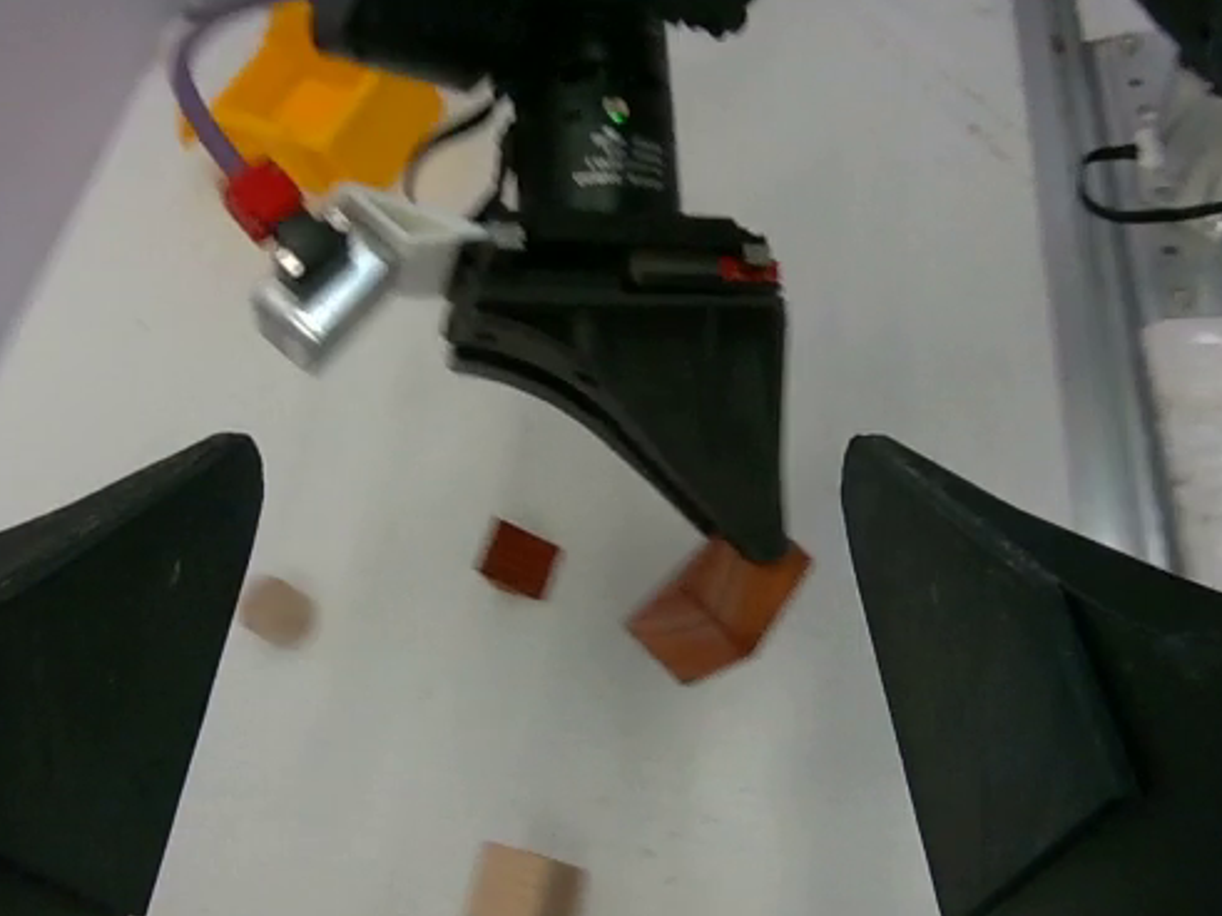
[request] Taking horizontal pixel position as a number rising toward the right, does the held wedge score higher than the pale cube near x=526, y=889?
a. yes
b. no
[reply] a
[request] With one ping from a sonar on the camera, would it pick up the echo off the held wedge before the one off the dark red cube near x=518, y=556?
a. yes
b. no
[reply] a
[request] After turning the printed photo 180 degrees, which side of the dark red cube near x=518, y=556 is the held wedge on, right or left?
a. left
b. right
[reply] a
